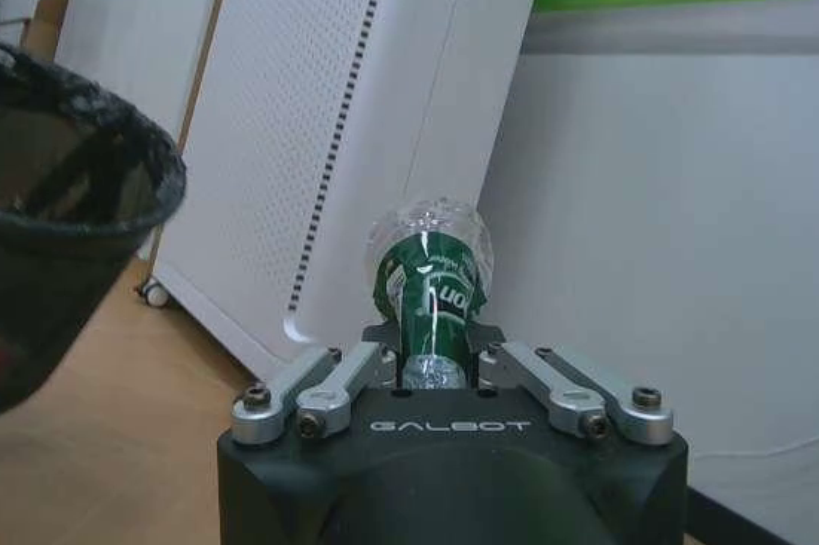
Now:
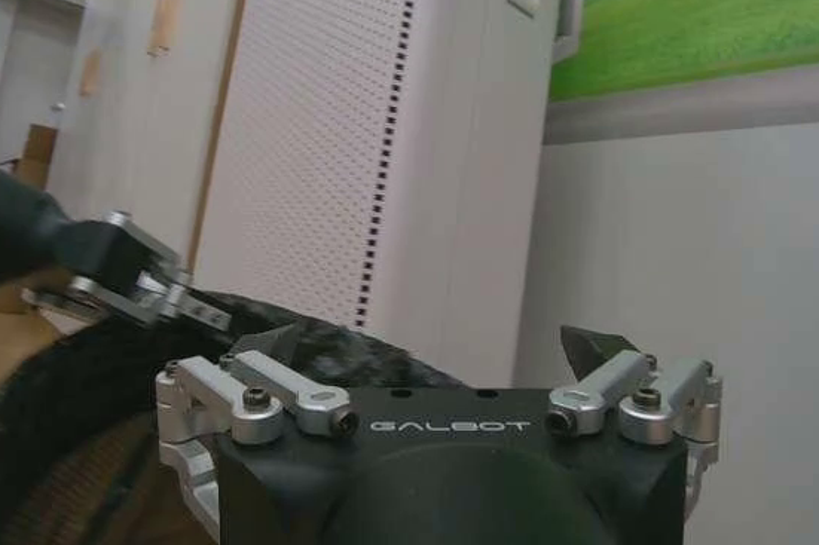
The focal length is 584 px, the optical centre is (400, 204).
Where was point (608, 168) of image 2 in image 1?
[586, 82]
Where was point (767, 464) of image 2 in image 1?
[672, 356]
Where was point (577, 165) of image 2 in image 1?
[558, 76]
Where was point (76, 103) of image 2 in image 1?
out of view
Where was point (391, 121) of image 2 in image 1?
[373, 4]
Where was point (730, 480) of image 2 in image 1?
[639, 368]
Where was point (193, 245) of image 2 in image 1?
[189, 112]
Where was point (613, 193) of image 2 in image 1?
[586, 106]
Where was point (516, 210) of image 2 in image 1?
[486, 107]
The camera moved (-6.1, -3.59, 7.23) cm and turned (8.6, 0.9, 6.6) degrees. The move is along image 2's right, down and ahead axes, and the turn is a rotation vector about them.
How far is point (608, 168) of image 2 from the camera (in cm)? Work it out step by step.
Match in image 1: (586, 82)
Lens distortion: small
With the camera's turn undone = (586, 82) rotated by (-8.6, -0.9, -6.6) degrees = (562, 152)
Disparity in x = 562 − 608 = -46 px
Pixels from centre = 562 − 400 = 162 px
Depth = (focal length × move right − pixels from centre × move ahead) / disparity = (584 × (-6.1) − 162 × 7.23) / (-46) = (-3562.4 − 1171.26) / (-46) = -4733.66 / (-46) = 102.9 cm
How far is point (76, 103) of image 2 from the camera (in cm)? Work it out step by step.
Match in image 1: out of view, so can't triangulate
Estimated depth ≈ 215.1 cm
